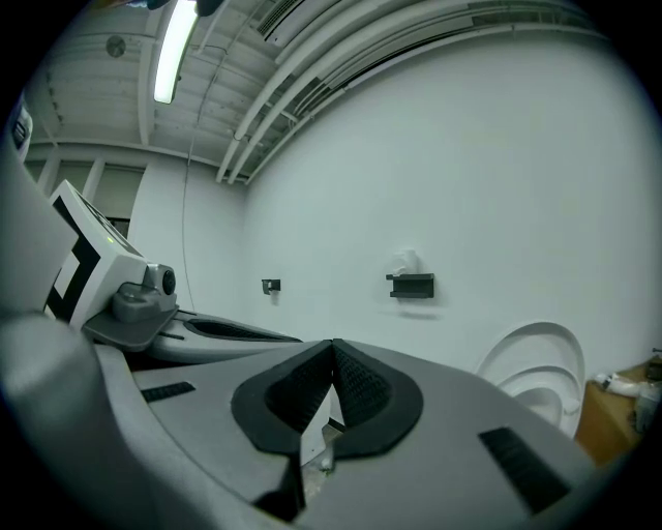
camera to point [296, 314] distance pls
a) 1.14 meters b) 0.12 meters c) 0.25 meters d) 0.53 meters
-> a
Would you say point [374, 240] sits under 0.4 meters away from the camera?
a) No b) Yes
-> a
Quick one: depth of point [228, 156]?
a) 0.71 meters b) 3.01 meters c) 1.46 meters d) 0.34 meters
-> c
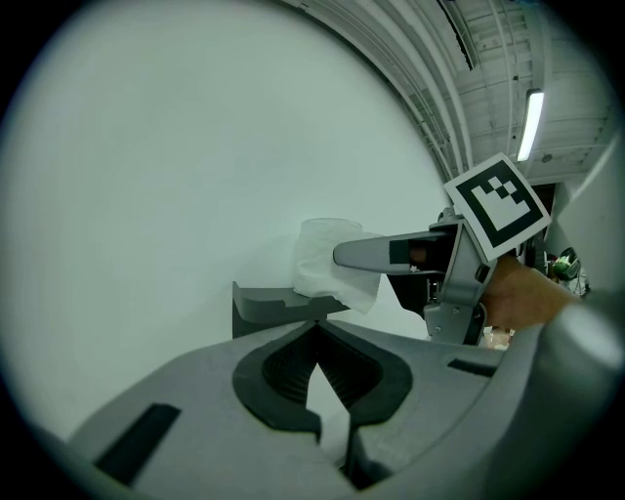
camera to point [413, 318] distance pls
a) 0.32 meters b) 0.98 meters c) 0.19 meters d) 0.56 meters
-> d
Would you say point [334, 308] sits under 0.3 meters away from the camera?
a) No b) Yes
-> b
Quick one: depth of point [341, 128]?
a) 0.33 meters b) 0.59 meters c) 0.18 meters d) 1.07 meters
-> a
